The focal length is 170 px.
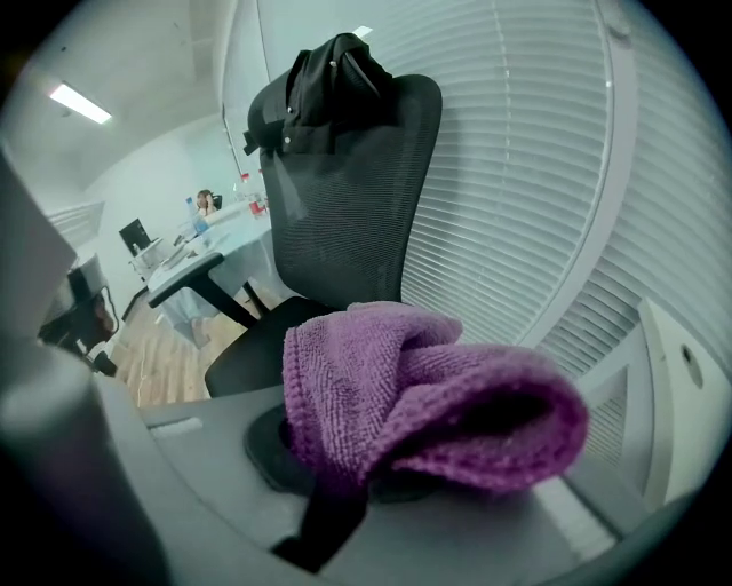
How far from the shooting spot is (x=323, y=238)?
1.378 ft

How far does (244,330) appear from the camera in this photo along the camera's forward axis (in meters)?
1.190

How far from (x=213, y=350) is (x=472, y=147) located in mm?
1732

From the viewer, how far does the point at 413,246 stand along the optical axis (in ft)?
1.483

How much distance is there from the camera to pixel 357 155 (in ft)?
0.966

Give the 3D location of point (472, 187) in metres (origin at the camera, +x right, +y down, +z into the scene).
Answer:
(0.209, -0.187, 0.265)

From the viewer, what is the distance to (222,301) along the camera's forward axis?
0.459 m

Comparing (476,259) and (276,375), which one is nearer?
(476,259)

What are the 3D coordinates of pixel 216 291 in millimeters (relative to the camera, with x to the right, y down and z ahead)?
(-441, 13, 438)

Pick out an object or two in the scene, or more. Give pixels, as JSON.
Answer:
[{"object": "bunched cloth", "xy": [423, 401]}]

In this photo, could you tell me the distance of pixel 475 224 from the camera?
11.78 inches

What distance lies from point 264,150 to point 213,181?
364.0 centimetres

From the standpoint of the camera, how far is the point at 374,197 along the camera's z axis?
12.39 inches

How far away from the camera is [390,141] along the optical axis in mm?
257

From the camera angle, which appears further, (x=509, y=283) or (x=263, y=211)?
(x=263, y=211)

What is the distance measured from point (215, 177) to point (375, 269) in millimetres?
4060

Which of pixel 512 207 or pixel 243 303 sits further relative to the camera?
pixel 243 303

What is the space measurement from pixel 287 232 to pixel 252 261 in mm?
196
